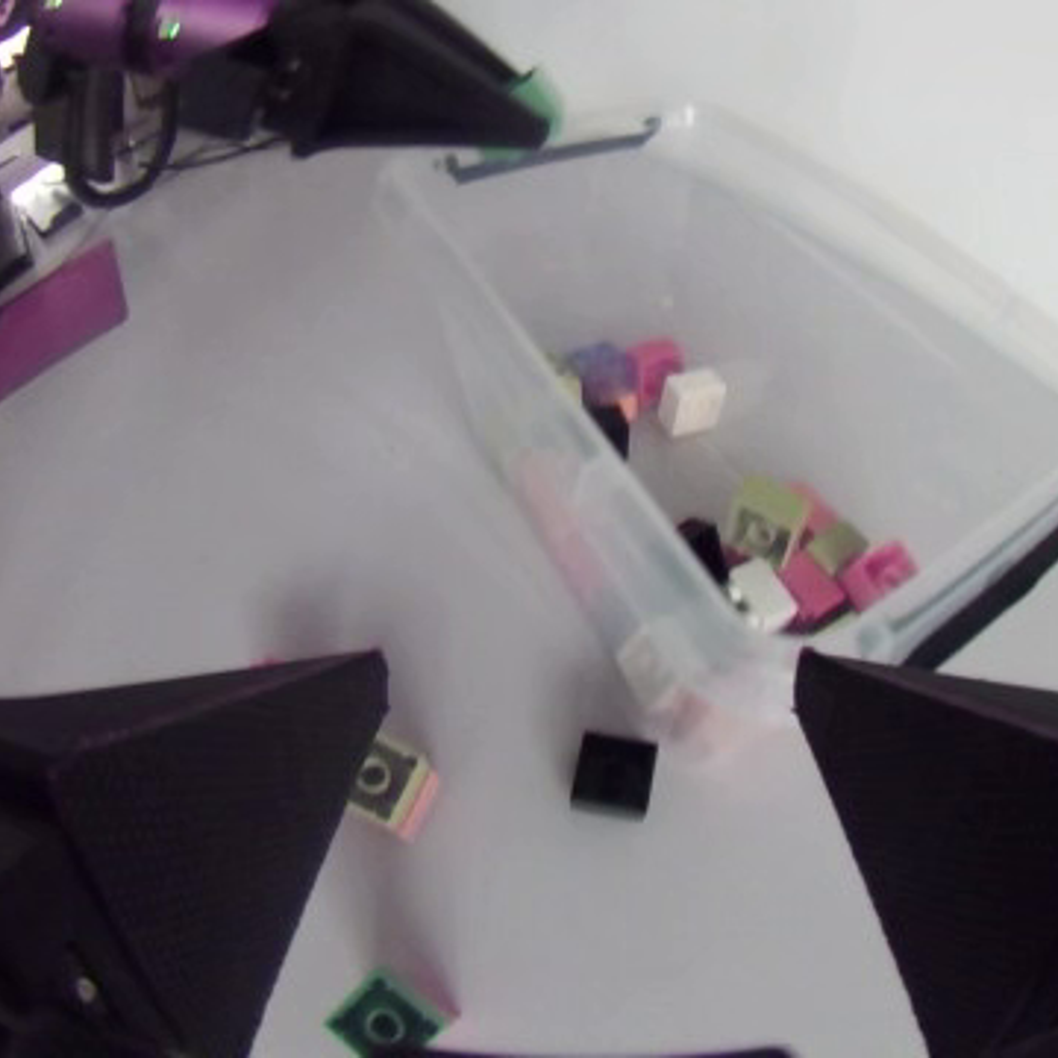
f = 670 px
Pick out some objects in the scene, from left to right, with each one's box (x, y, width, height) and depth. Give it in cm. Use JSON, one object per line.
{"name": "green toy block", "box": [326, 970, 127, 88], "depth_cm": 16.8}
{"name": "green toy block", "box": [482, 68, 82, 94], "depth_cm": 19.6}
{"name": "purple toy block", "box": [567, 344, 74, 62], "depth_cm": 37.9}
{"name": "black toy block", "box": [570, 732, 88, 88], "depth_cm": 25.9}
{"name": "pink toy block", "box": [626, 338, 59, 71], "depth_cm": 40.2}
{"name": "white toy block", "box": [658, 367, 68, 71], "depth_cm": 38.4}
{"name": "black toy block", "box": [679, 517, 50, 68], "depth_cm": 32.1}
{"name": "green toy block", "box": [723, 476, 88, 91], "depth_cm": 29.6}
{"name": "white toy block", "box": [729, 558, 67, 74], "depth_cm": 30.1}
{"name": "pink toy block", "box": [779, 553, 67, 76], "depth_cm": 30.0}
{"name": "green toy block", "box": [805, 520, 65, 56], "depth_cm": 31.5}
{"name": "pink toy block", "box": [838, 541, 79, 70], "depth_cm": 29.6}

